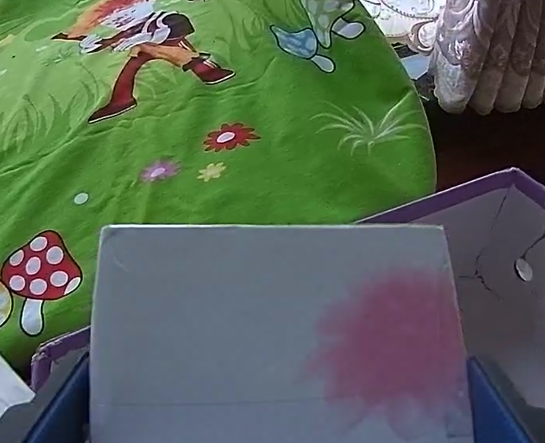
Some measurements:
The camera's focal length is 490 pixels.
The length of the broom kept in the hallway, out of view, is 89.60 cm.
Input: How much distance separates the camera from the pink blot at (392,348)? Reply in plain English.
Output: The pink blot at (392,348) sits about 10.7 cm away.
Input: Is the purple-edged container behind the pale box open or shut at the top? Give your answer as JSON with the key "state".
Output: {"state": "open"}
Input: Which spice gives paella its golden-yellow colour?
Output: Saffron
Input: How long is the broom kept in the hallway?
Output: The broom kept in the hallway is 89.60 cm long.
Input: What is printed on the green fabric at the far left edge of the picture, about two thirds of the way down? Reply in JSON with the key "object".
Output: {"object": "red mushroom with white spots"}
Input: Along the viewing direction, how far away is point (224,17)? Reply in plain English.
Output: I'd estimate 43.2 cm.
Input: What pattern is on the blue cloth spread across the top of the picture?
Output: The cloth is green rather than blue, and it has a cartoon pattern with flowers, mushrooms and a figure in red boots.
